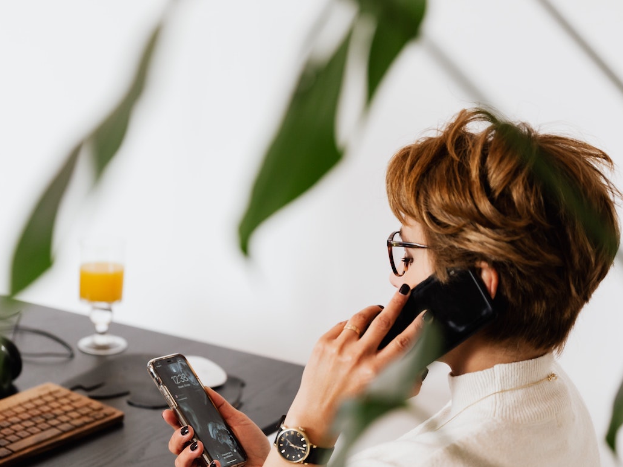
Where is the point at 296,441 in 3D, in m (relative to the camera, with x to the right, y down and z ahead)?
(-0.02, 0.23, 0.99)

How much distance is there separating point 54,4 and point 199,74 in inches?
22.8

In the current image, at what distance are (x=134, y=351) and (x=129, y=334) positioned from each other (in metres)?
0.10

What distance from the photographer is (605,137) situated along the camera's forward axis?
178cm

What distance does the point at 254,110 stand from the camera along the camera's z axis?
2107 mm

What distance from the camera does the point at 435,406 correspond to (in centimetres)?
207

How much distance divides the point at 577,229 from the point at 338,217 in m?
1.13

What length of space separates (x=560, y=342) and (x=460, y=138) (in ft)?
0.85

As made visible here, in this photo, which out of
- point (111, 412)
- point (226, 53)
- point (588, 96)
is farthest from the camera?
point (226, 53)

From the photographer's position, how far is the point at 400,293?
992 mm

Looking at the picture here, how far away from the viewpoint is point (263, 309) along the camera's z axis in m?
2.21

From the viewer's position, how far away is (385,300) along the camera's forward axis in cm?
204

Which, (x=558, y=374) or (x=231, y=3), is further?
(x=231, y=3)

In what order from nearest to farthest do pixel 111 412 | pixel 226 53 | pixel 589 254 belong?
pixel 589 254
pixel 111 412
pixel 226 53

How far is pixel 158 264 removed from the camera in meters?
2.33

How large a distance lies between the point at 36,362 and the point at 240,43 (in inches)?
36.0

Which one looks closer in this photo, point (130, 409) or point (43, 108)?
point (130, 409)

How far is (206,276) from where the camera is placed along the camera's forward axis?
227 cm

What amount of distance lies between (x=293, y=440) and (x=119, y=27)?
154 centimetres

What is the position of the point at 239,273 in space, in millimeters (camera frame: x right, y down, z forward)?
(-174, 98, 2196)

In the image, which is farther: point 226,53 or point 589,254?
point 226,53

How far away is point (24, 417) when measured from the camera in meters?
1.24

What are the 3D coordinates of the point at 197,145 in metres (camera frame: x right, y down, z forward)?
(-0.27, -0.21, 2.18)
